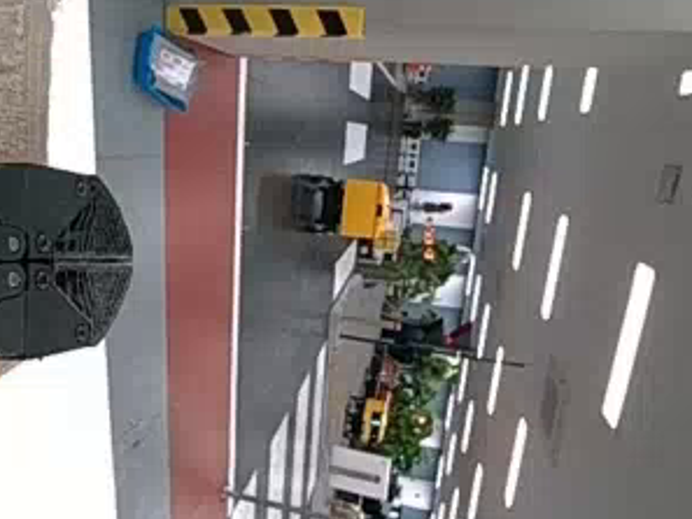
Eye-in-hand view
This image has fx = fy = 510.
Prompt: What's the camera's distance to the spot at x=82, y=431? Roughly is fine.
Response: 49 centimetres

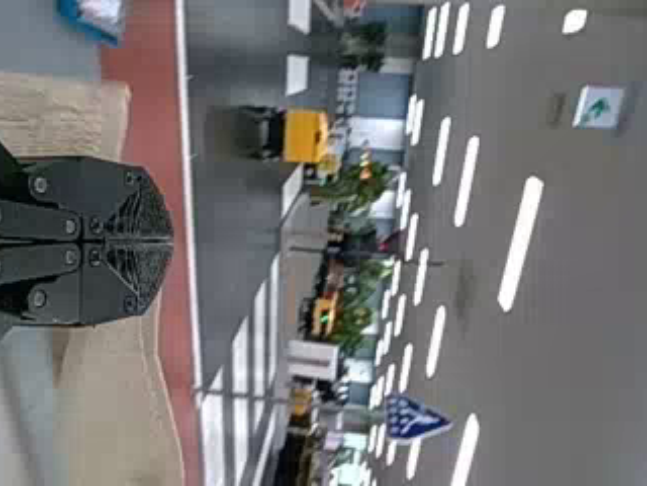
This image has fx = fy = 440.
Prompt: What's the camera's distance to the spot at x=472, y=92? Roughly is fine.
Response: 636 centimetres

